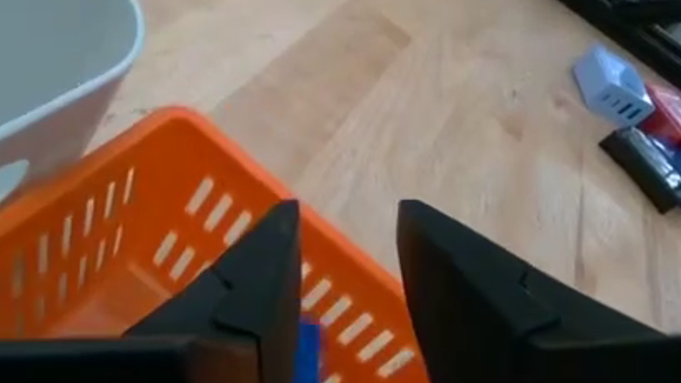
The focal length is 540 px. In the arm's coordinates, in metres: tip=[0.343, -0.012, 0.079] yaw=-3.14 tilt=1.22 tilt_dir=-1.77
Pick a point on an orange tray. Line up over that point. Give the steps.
Orange tray: pixel (120, 242)
Going straight down, the gripper lands at: (194, 369)
Offset right in the picture ≈ -0.033 m
Offset up in the picture ≈ 0.024 m
Picture right, in the arm's axes = (cos(yaw), sin(yaw)) = (cos(-3.14), sin(-3.14)) = (-1.000, -0.002)
Picture up, in the arm's axes = (-sin(yaw), cos(yaw)) = (0.002, -1.000)
Move = offset right · picture right + offset up · picture up = -0.033 · (-1.000, -0.002) + 0.024 · (0.002, -1.000) = (0.033, -0.024) m
Target = tip + move = (0.343, -0.012) + (0.033, -0.024) = (0.376, -0.036) m
Distance to move = √(0.033² + (-0.024)²) = 0.041 m
Already lined up (within 0.02 m)? 0.041 ≥ 0.02, so no
